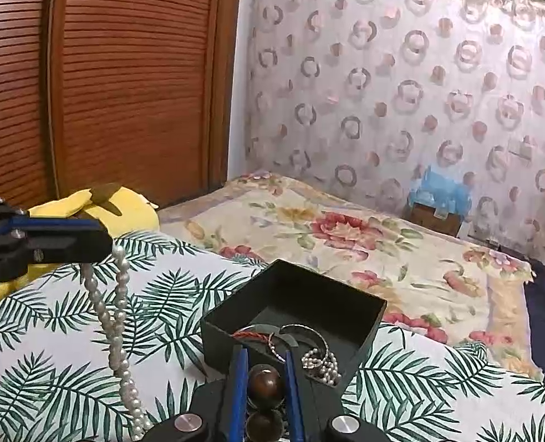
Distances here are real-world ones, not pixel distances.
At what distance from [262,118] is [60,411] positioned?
2.298m

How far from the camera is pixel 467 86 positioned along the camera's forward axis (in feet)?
5.419

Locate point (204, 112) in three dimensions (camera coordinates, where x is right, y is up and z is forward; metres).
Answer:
(-0.282, 0.467, 1.378)

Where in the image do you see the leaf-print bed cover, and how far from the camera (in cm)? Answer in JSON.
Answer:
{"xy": [8, 375], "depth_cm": 23.8}

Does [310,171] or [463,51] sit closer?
[463,51]

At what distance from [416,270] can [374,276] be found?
0.595 feet

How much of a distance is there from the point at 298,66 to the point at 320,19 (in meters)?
0.360

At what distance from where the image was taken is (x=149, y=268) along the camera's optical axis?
17.16 inches

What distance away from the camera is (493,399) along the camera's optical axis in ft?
0.844

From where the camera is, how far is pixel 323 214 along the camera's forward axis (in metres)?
1.366

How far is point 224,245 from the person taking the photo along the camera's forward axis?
1.047m

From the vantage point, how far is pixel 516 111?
1.534 metres

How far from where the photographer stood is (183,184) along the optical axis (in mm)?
1394

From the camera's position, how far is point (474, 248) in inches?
47.67

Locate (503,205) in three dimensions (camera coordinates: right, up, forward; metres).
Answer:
(1.384, 0.148, 1.718)

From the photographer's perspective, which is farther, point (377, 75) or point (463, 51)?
point (377, 75)

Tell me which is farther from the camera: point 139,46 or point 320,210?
point 320,210

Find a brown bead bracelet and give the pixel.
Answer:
(264, 387)

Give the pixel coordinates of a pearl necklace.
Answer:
(113,326)

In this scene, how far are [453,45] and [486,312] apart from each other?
156.9 centimetres

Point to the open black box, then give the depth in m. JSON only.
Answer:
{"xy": [296, 313], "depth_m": 0.363}
